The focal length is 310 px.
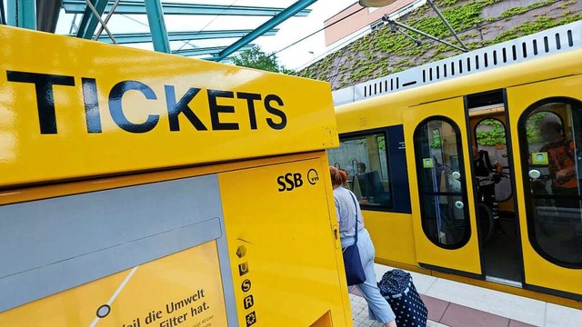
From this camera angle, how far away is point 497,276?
372 cm

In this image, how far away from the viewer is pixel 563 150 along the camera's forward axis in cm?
303

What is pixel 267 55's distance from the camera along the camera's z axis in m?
8.05

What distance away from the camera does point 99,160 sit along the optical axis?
72cm

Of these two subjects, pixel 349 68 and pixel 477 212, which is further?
pixel 349 68

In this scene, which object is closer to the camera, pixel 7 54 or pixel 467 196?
pixel 7 54

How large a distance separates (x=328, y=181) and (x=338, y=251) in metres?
0.33

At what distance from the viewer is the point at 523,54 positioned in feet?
11.7

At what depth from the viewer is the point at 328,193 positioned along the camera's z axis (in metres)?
1.46

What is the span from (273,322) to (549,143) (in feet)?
11.1

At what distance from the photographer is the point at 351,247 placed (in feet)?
8.69

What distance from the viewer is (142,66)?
819mm

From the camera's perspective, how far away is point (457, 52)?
35.5 feet

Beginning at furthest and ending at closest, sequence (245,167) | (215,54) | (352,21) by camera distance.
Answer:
(352,21) > (215,54) > (245,167)

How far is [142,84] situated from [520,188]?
369cm

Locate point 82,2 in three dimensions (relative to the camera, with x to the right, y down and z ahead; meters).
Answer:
(-2.88, -2.23, 4.24)

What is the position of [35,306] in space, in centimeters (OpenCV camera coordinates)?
(-55, 31, 66)

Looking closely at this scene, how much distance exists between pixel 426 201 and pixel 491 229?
42.6 inches

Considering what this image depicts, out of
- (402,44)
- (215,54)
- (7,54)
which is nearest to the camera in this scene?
(7,54)

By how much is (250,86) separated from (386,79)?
431 cm

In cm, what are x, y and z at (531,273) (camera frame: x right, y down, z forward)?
(244, 112, 312)

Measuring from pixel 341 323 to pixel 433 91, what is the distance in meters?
3.33

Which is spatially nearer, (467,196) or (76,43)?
(76,43)
